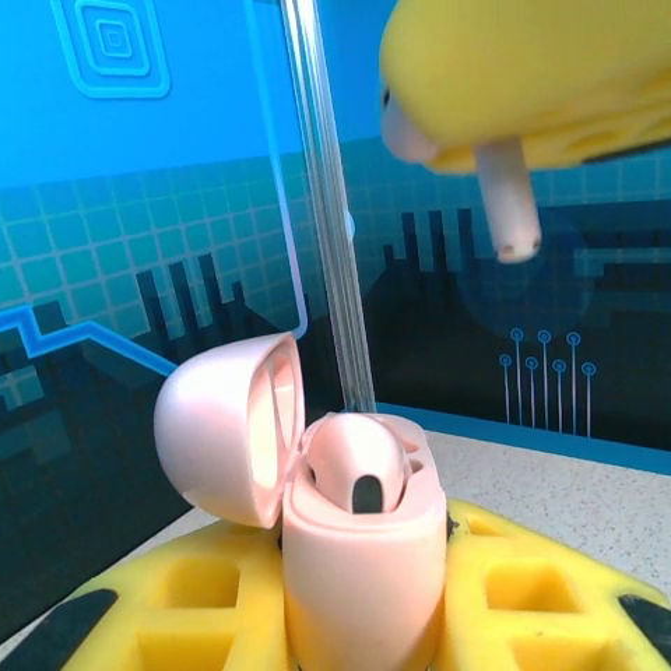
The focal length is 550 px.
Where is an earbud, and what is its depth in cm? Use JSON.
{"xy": [355, 460], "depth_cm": 6.1}
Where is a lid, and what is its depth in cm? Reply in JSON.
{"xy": [228, 420], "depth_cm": 6.0}
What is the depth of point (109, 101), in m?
0.56
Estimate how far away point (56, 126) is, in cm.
52.3
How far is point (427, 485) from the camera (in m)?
0.07
